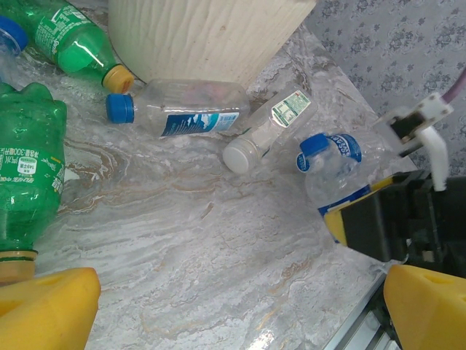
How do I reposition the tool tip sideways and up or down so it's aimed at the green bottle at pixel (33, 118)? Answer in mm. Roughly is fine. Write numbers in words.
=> Left one hundred sixty-seven millimetres, up fifteen millimetres.
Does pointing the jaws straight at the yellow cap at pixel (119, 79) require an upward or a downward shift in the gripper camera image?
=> Up.
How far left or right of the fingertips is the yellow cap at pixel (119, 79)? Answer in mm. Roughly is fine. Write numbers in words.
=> Left one hundred twenty-nine millimetres.
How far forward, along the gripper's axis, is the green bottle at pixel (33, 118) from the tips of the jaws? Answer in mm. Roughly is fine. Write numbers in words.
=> One hundred fifty-five millimetres.
